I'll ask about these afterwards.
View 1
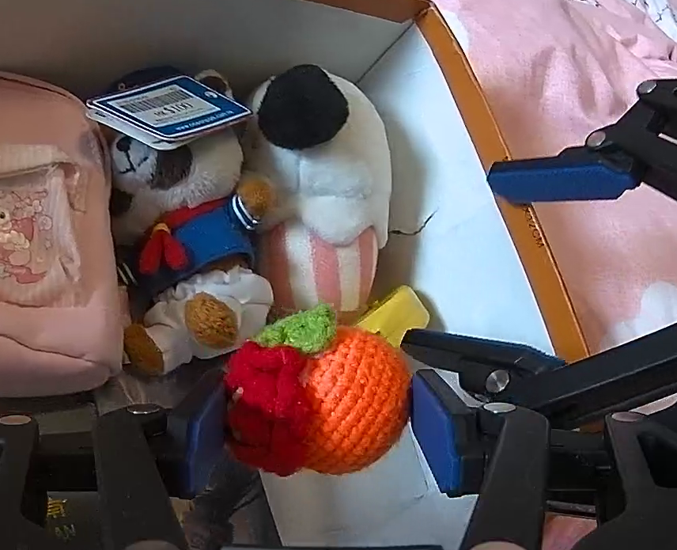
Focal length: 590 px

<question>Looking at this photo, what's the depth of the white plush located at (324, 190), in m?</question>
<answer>0.233 meters.</answer>
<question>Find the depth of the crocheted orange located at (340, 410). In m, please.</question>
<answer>0.139 meters.</answer>
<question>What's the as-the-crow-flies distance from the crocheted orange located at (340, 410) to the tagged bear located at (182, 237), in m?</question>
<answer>0.106 meters.</answer>
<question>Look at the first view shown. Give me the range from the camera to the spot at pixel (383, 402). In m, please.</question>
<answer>0.142 meters.</answer>
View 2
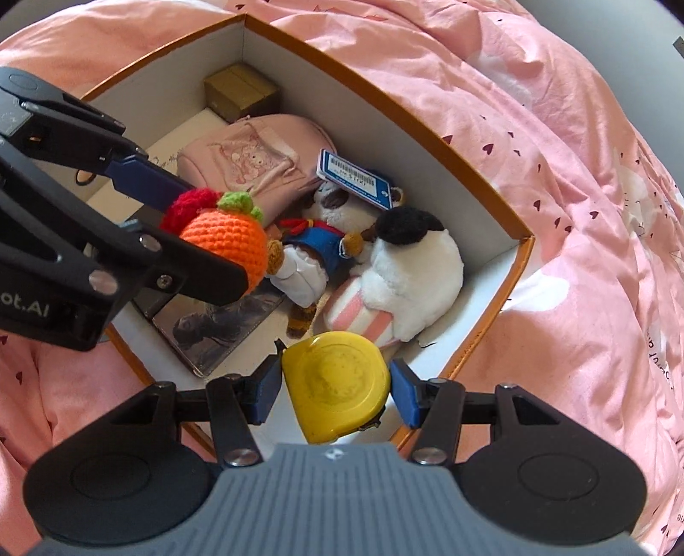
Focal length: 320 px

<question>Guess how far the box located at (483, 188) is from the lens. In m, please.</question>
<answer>0.190 meters.</answer>
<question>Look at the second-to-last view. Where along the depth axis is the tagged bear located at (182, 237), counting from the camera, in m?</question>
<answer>0.214 meters.</answer>
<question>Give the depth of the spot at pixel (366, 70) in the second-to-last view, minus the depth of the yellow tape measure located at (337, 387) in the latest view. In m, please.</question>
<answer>0.157 meters.</answer>
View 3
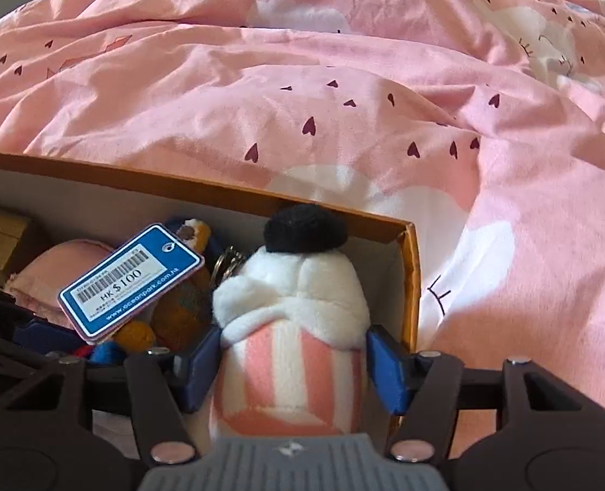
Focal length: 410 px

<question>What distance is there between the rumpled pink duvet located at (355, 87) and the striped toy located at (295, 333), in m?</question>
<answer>0.257 meters.</answer>
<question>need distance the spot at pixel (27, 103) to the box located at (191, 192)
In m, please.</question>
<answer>0.281 meters.</answer>
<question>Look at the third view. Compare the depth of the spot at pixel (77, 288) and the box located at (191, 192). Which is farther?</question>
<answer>The box located at (191, 192).</answer>
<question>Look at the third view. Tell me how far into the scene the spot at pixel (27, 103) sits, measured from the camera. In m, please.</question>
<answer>0.319 meters.</answer>
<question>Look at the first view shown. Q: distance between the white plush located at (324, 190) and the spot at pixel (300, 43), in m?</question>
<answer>0.073 meters.</answer>
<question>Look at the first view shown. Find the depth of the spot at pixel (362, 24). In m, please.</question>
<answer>0.252 meters.</answer>
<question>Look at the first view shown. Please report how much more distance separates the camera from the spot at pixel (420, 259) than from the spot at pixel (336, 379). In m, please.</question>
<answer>0.136 meters.</answer>
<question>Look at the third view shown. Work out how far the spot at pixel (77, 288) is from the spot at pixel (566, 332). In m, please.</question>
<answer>0.241 meters.</answer>
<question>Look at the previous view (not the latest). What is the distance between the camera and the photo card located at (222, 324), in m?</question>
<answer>0.219 meters.</answer>
